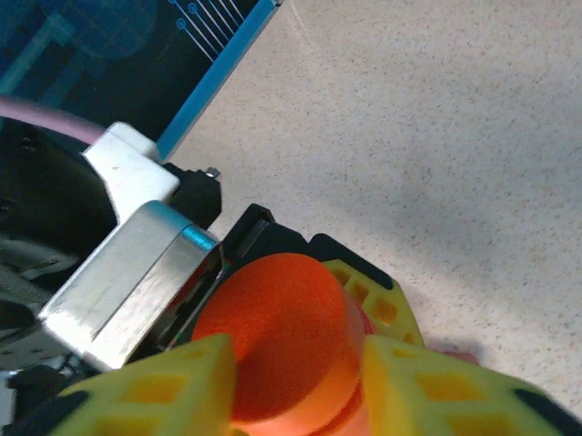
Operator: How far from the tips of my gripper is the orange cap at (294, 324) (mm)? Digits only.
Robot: 8
